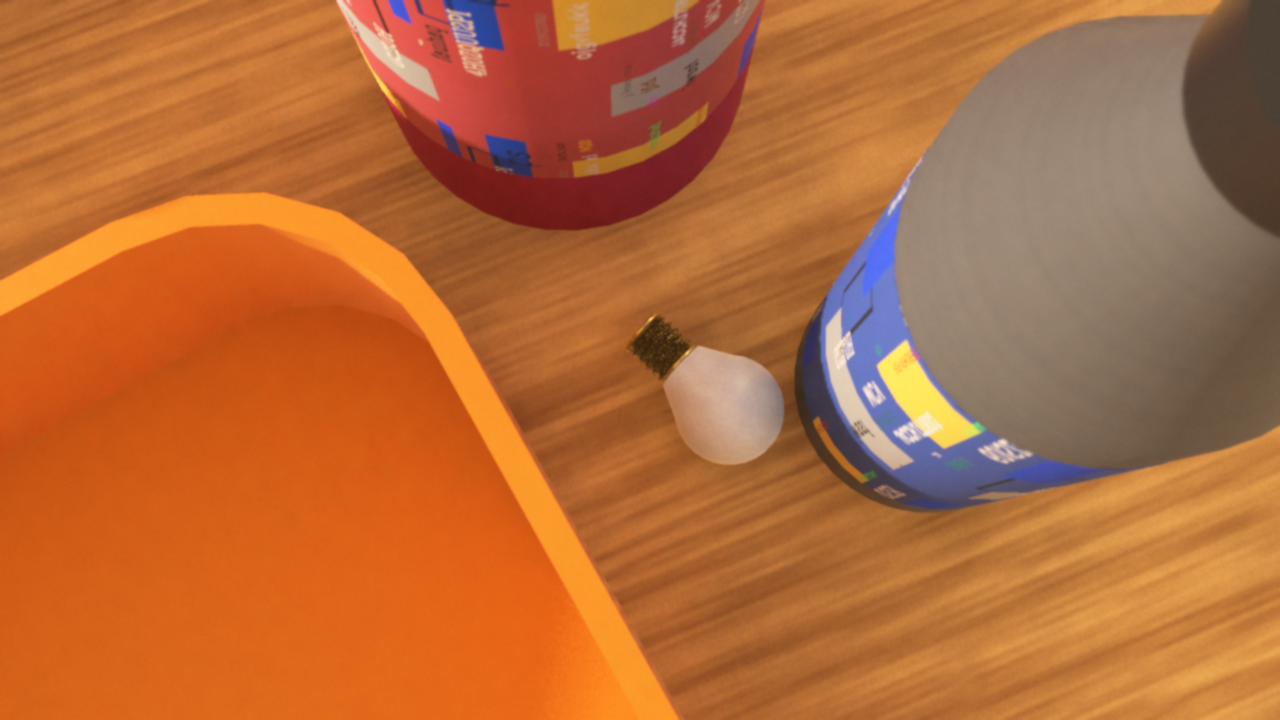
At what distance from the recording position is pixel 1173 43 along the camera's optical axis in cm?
13.9

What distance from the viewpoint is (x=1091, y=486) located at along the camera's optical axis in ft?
0.968

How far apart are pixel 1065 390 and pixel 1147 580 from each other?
0.154 meters

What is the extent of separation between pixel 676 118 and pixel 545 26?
0.205 ft

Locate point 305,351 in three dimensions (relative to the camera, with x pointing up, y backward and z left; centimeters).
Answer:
(0.2, -29.5, 7.7)

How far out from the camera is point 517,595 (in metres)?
0.286

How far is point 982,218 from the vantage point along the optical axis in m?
0.158

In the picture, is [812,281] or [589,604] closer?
[589,604]

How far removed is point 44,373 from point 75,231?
0.055 meters

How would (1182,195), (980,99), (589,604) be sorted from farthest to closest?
(589,604), (980,99), (1182,195)

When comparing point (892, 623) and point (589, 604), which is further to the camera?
point (892, 623)

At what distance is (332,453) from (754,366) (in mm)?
98

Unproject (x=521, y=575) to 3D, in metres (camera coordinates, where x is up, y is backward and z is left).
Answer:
(-0.048, -0.287, 0.027)

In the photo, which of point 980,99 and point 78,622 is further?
point 78,622

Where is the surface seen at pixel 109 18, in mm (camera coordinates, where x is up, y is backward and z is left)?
(83, -312, 130)

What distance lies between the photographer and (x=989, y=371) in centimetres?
16.5

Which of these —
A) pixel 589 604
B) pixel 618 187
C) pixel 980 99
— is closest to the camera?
pixel 980 99

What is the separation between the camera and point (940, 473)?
0.743 feet

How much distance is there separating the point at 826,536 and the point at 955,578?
31 mm

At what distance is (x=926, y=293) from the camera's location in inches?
6.76

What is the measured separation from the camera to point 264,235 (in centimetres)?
23.8

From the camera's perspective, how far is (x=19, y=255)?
0.989 ft

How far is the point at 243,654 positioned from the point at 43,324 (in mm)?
88
